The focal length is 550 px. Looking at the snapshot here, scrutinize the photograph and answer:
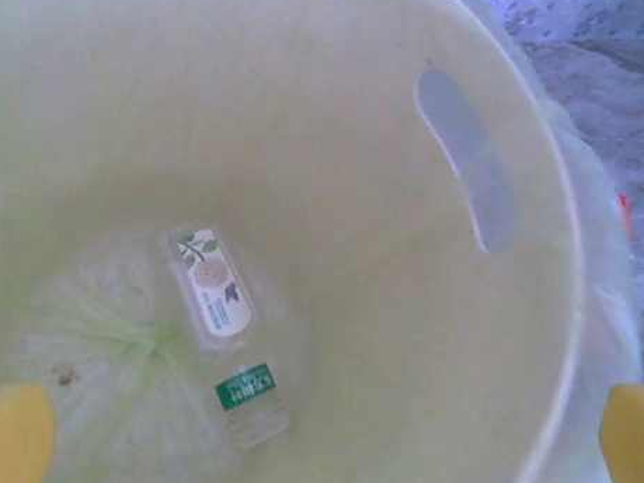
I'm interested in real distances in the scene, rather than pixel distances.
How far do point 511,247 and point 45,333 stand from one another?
331mm

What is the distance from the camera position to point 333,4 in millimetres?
243

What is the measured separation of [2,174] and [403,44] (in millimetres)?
223

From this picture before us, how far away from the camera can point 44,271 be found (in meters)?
0.38

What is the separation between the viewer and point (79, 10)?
246 millimetres

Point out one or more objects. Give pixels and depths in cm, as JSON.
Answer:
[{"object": "bin", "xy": [396, 292], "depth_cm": 29.5}]

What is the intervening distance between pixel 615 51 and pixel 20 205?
2.460 ft

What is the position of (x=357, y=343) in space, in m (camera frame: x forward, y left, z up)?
(0.329, -0.021, -0.060)

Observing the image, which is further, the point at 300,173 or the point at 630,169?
the point at 630,169

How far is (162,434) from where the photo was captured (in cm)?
39.7

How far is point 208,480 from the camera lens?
39.0 cm

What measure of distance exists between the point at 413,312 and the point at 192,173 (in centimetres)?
17.9

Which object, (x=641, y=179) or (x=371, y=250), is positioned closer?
(x=371, y=250)

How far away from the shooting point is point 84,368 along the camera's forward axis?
397mm

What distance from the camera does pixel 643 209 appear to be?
24.67 inches

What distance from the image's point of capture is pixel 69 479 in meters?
0.37

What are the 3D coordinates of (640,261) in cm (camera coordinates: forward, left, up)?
(59.3, -34.3, -2.2)

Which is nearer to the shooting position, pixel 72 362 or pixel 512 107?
pixel 512 107
